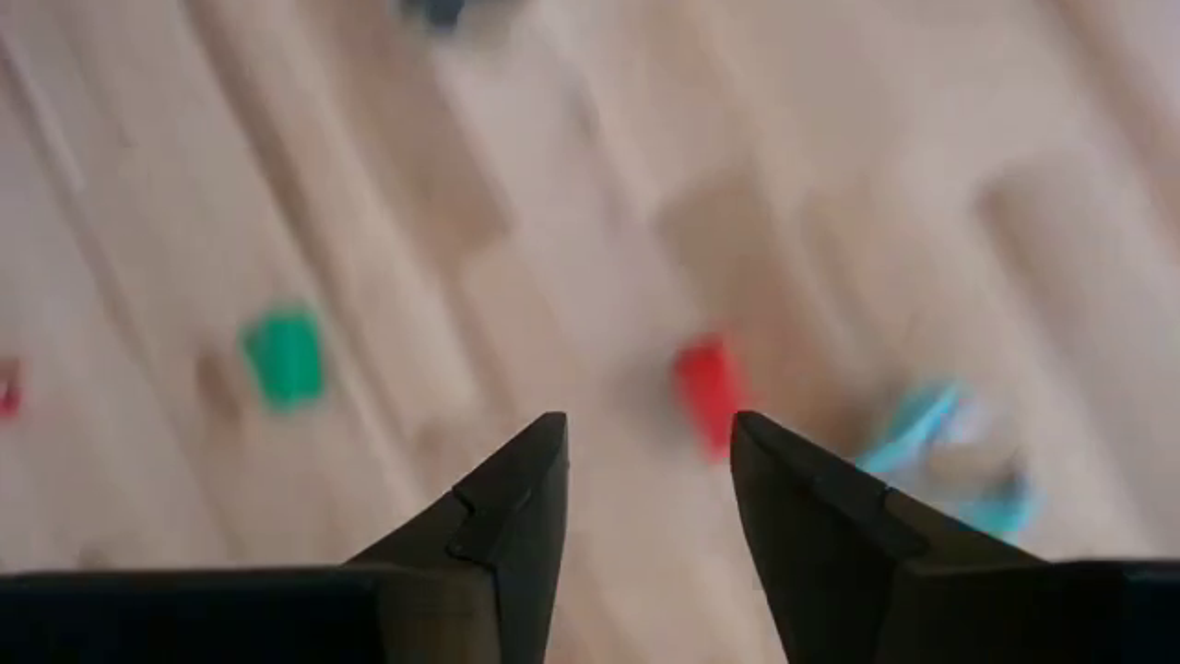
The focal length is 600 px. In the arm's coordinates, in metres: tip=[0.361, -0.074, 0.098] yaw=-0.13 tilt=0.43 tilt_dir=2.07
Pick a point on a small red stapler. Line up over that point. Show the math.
Small red stapler: pixel (705, 390)
Where the gripper would land: (703, 386)
Gap right in the picture ≈ 0.001 m
Gap up in the picture ≈ -0.001 m
Picture right, in the arm's axes = (cos(yaw), sin(yaw)) = (cos(-0.13), sin(-0.13)) = (0.992, -0.130)
Picture up, in the arm's axes = (-sin(yaw), cos(yaw)) = (0.130, 0.992)
Move = gap right × picture right + gap up × picture up = 0.001 × (0.992, -0.130) + (-0.001) × (0.130, 0.992) = (0.001, -0.001) m
Target = tip + move = (0.361, -0.074) + (0.001, -0.001) = (0.362, -0.075) m
Distance to move = √(0.001² + (-0.001)²) = 0.001 m
Lined up already (within 0.02 m)? 0.001 < 0.02, so yes
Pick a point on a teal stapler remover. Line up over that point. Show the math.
Teal stapler remover: pixel (909, 432)
Where the gripper would land: (703, 386)
Gap right in the picture ≈ 0.064 m
Gap up in the picture ≈ -0.014 m
Picture right, in the arm's axes = (cos(yaw), sin(yaw)) = (cos(-0.13), sin(-0.13)) = (0.992, -0.130)
Picture up, in the arm's axes = (-sin(yaw), cos(yaw)) = (0.130, 0.992)
Move = gap right × picture right + gap up × picture up = 0.064 × (0.992, -0.130) + (-0.014) × (0.130, 0.992) = (0.062, -0.022) m
Target = tip + move = (0.361, -0.074) + (0.062, -0.022) = (0.423, -0.096) m
Distance to move = √(0.062² + (-0.022)²) = 0.066 m
Lined up already (within 0.02 m)? 0.066 ≥ 0.02, so no
